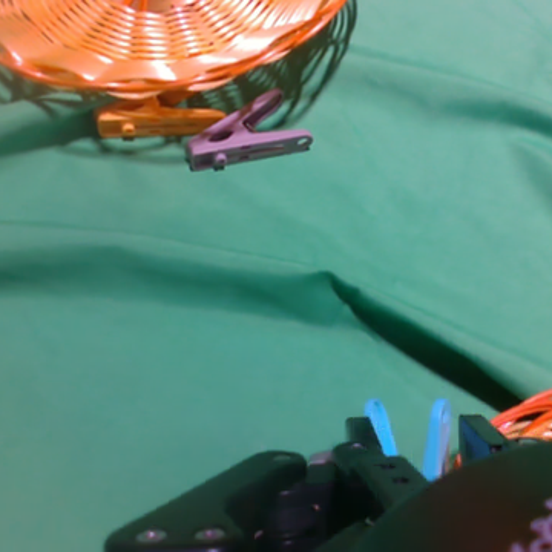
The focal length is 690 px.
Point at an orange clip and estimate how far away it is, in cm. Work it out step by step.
Pixel: (146, 123)
Opposite edges: (96, 120), (224, 113)
Size in pixels = √((224 - 96)² + (120 - 113)²) = 128 px
Physical size ≈ 5.5 cm
Depth = focal length × physical size / size in pixels = 690 × 5.5 / 128 = 29.6 cm
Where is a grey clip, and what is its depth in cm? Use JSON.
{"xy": [246, 141], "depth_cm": 30.7}
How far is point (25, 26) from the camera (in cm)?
30.6
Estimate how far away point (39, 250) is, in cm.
26.3
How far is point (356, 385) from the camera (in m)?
0.276
